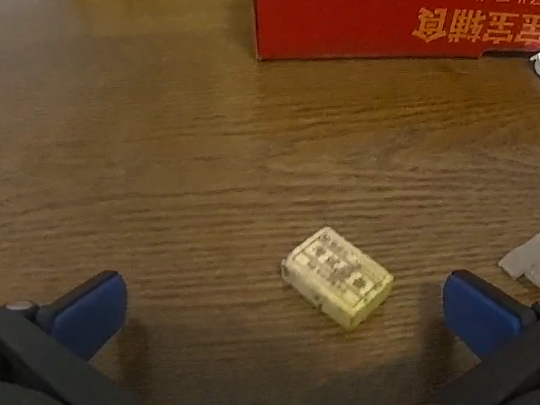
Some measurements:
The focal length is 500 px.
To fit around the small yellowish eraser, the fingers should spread 1.3 in.
